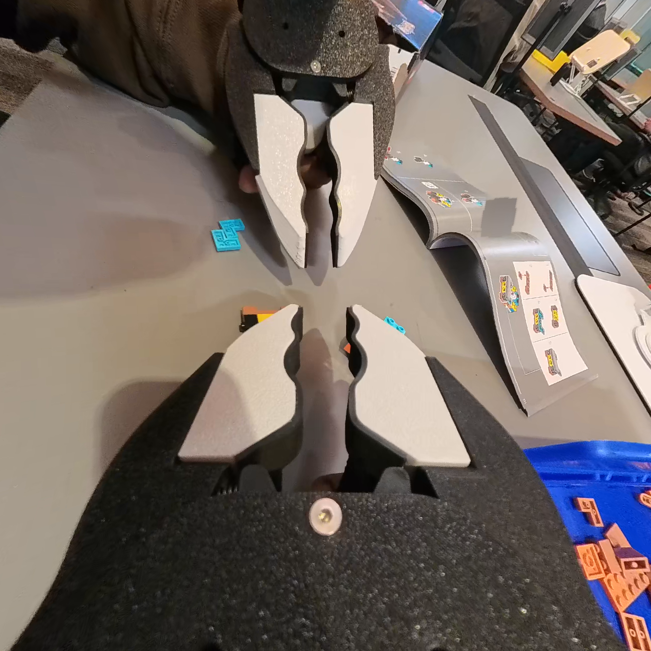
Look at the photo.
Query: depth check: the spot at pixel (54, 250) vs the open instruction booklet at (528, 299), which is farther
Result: open instruction booklet at (528, 299)
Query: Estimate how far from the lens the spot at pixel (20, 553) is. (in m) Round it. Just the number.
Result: 0.10
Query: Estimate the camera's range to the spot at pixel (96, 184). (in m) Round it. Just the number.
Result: 0.18
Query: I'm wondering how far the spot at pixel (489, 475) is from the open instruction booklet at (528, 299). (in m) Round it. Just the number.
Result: 0.25
